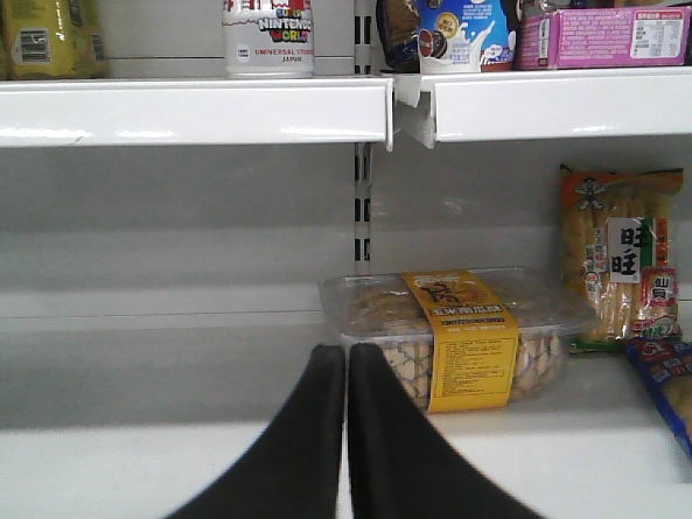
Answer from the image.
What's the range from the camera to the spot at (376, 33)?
619 mm
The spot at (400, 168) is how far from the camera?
660 mm
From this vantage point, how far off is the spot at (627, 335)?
631 mm
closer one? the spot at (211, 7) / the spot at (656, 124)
the spot at (656, 124)
